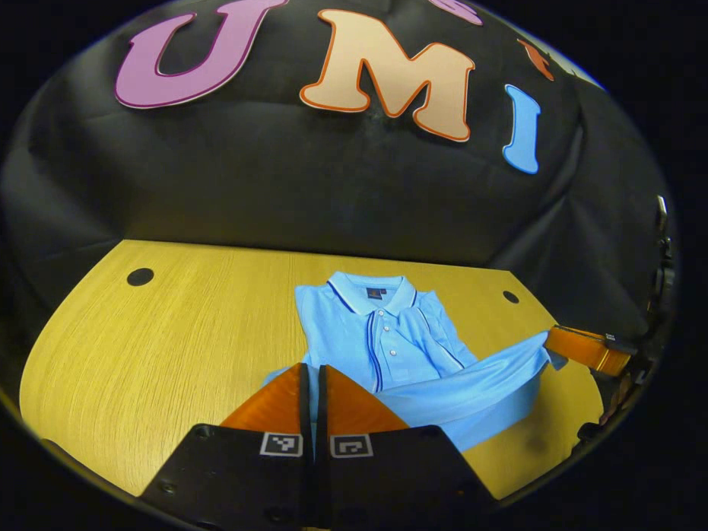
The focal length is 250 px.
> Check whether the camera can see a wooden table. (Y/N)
Y
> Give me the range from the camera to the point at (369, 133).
35 centimetres
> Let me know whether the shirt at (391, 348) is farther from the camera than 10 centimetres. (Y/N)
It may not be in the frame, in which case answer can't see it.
Y
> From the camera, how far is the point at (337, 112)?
31 centimetres
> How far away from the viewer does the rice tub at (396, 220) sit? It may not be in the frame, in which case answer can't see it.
can't see it
